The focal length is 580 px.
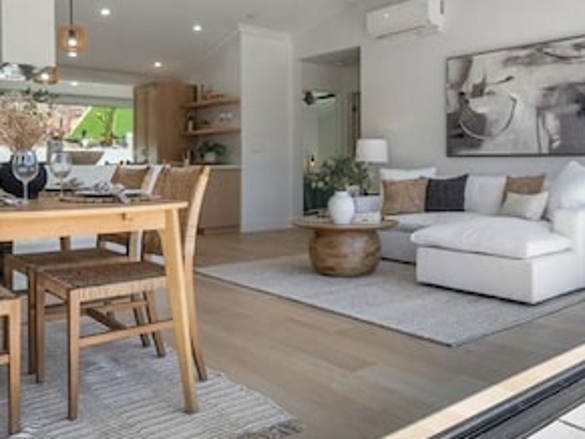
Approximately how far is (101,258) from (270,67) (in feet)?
18.9

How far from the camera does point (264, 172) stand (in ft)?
26.5

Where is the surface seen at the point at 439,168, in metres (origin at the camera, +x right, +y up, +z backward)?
(1.67, 0.59, -6.39)

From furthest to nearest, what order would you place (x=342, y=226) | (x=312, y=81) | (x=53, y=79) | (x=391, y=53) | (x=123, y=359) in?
1. (x=312, y=81)
2. (x=391, y=53)
3. (x=53, y=79)
4. (x=342, y=226)
5. (x=123, y=359)

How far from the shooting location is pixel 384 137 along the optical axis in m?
7.03

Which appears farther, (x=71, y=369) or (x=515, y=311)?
(x=515, y=311)

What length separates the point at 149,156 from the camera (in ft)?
30.1

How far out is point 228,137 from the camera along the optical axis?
8.28 meters

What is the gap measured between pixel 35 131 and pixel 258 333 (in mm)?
1538

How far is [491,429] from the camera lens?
2008 mm

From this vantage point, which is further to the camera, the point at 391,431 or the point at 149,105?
the point at 149,105

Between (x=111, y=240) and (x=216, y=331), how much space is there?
0.97 metres

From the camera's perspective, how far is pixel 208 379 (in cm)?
256

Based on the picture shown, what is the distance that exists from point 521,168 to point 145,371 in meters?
4.28

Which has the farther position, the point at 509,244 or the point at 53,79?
the point at 53,79

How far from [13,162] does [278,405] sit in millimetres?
1503

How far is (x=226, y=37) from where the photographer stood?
7961mm

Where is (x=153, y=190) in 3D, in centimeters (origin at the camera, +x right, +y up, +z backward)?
(-72, 16, -311)

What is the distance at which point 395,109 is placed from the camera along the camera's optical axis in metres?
6.89

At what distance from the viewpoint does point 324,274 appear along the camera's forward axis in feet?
15.3

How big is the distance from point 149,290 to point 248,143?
5.44 meters

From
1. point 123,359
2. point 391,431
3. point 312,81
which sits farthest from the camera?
point 312,81

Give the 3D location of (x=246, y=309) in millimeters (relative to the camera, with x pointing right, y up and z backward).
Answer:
(-279, -559, -3750)
